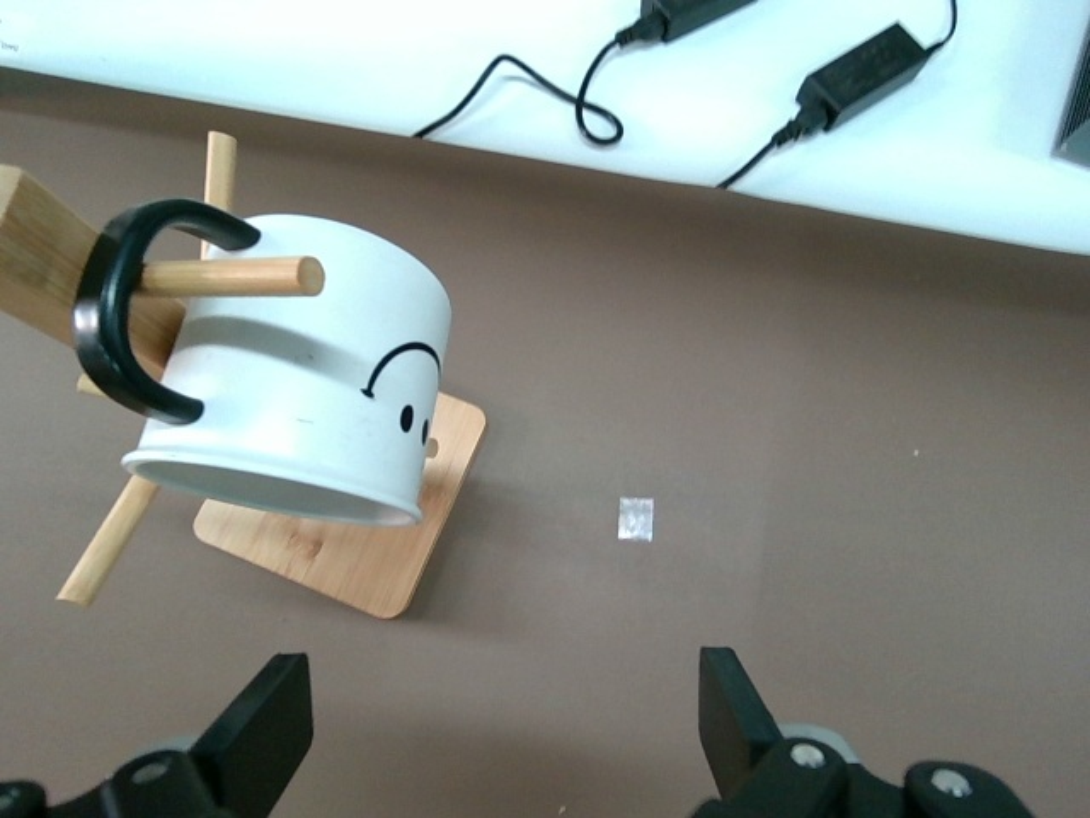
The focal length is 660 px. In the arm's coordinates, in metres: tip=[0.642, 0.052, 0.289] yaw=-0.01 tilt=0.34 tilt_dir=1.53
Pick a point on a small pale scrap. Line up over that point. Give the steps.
Small pale scrap: pixel (634, 520)
Spot straight below the gripper: (535, 617)
Error right in the image: about 0.072 m
Error up in the image: about 0.065 m
Image right, in the arm's axes = (cos(yaw), sin(yaw)) = (cos(-0.01), sin(-0.01)) = (1.000, -0.010)
Image up, in the arm's axes = (-sin(yaw), cos(yaw)) = (0.010, 1.000)
Move = error right * image right + error up * image up = 0.072 * (1.000, -0.010) + 0.065 * (0.010, 1.000) = (0.073, 0.064) m
Target = tip + move = (0.642, 0.052) + (0.073, 0.064) = (0.715, 0.116) m
Length of the move = sqrt(0.073^2 + 0.064^2) = 0.097 m
Already lined up (within 0.02 m)? 0.097 >= 0.02, so no
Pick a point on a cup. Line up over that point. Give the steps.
Cup: pixel (307, 384)
Spot straight below the gripper: (535, 617)
Error right in the image: about -0.059 m
Error up in the image: about 0.078 m
Image right, in the arm's axes = (cos(yaw), sin(yaw)) = (cos(-0.01), sin(-0.01)) = (1.000, -0.010)
Image up, in the arm's axes = (-sin(yaw), cos(yaw)) = (0.010, 1.000)
Move = error right * image right + error up * image up = -0.059 * (1.000, -0.010) + 0.078 * (0.010, 1.000) = (-0.058, 0.079) m
Target = tip + move = (0.642, 0.052) + (-0.058, 0.079) = (0.584, 0.131) m
Length of the move = sqrt((-0.058)^2 + 0.079^2) = 0.098 m
Already lined up (within 0.02 m)? 0.098 >= 0.02, so no
